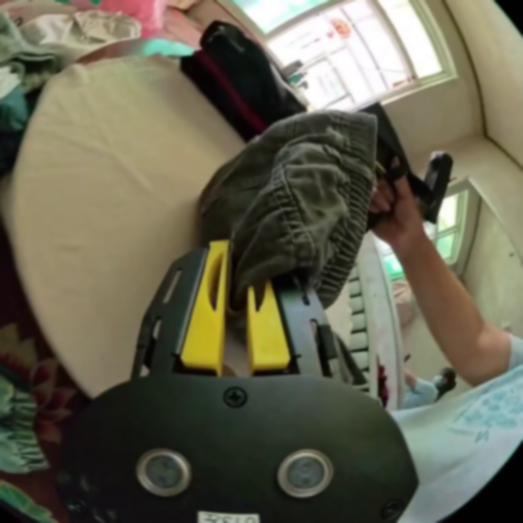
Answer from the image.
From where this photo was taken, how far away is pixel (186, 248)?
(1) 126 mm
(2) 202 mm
(2)
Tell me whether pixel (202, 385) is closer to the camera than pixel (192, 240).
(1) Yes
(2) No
(1)
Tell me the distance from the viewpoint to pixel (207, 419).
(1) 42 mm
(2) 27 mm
(1)
